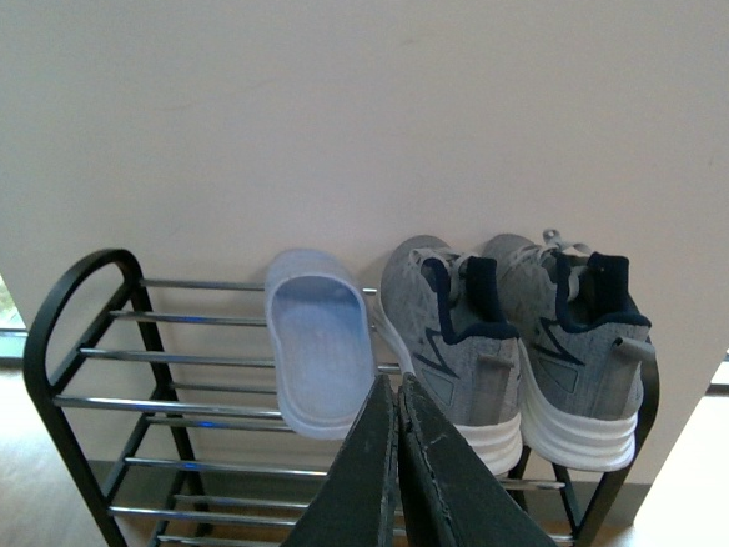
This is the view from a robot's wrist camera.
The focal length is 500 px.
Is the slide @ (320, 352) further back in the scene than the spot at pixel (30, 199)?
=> Nope.
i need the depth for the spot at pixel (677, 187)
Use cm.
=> 52.6
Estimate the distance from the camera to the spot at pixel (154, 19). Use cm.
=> 45.3
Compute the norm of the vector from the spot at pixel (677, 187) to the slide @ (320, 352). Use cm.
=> 41.1
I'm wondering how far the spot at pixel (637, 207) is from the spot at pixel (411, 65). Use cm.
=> 28.8
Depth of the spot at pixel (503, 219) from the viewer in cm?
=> 54.7
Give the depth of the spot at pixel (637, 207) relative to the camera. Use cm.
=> 53.8
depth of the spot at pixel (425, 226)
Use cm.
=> 55.4
